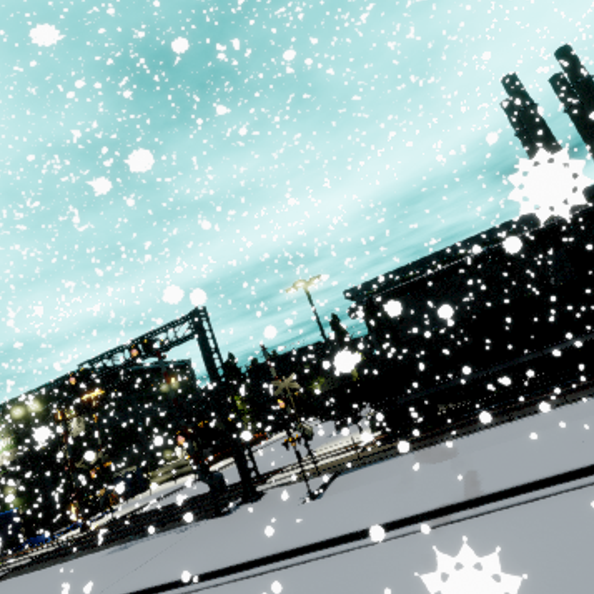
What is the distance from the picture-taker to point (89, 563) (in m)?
24.9

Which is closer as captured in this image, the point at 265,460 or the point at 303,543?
the point at 303,543

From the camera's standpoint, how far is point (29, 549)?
3831 cm

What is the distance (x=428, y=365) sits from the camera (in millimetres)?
27970

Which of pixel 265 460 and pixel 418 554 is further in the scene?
pixel 265 460

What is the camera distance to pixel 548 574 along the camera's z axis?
335 inches

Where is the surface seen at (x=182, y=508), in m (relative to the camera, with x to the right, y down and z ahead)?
(-6.91, 12.21, 32.11)

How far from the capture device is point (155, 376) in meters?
73.5

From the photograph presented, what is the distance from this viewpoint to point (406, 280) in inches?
1818

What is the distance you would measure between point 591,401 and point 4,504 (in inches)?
2103

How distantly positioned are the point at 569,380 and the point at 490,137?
2094 cm

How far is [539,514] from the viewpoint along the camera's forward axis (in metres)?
11.1

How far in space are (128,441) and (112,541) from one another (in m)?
37.4

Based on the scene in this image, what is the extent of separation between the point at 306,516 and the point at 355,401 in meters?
35.0

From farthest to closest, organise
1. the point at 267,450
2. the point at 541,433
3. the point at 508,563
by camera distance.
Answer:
the point at 267,450 > the point at 541,433 > the point at 508,563

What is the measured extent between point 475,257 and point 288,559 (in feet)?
111

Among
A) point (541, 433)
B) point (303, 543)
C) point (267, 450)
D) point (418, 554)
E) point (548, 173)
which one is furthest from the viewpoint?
point (267, 450)

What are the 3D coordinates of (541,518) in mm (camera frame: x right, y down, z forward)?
(4491, 4058, 10888)

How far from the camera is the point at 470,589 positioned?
3.53 feet

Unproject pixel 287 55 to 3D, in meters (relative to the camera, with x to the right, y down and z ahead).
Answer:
(-0.10, -2.17, 4.59)

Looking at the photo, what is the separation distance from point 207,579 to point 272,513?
5321 millimetres

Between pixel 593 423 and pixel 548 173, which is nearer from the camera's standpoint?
pixel 548 173

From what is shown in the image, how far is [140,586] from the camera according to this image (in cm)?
1531
